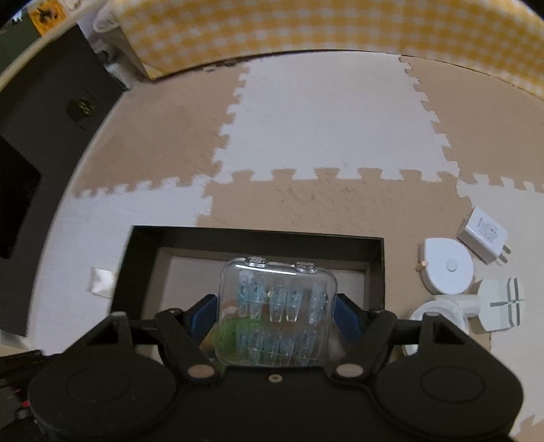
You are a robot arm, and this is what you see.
The depth of pixel (85, 95) is 34.5 centimeters.
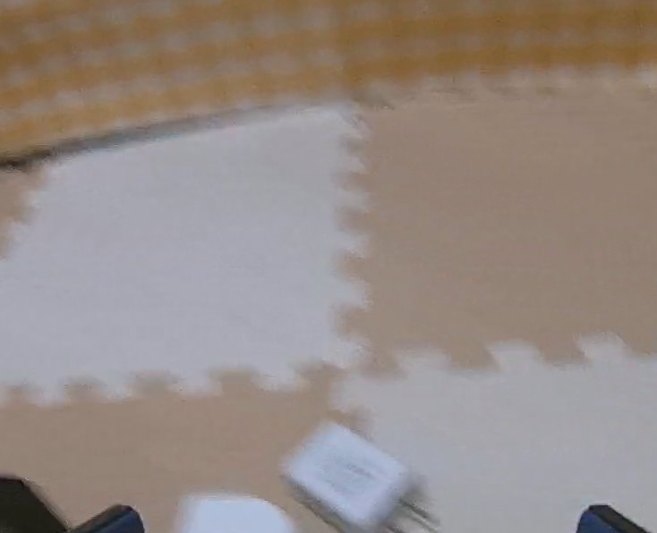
The depth of pixel (216, 101) is 56.1 centimeters.
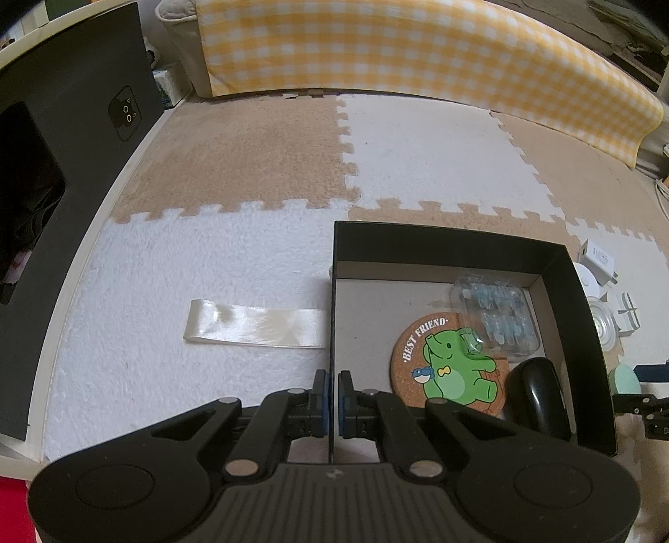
The depth of pixel (98, 247) is 28.0 centimeters.
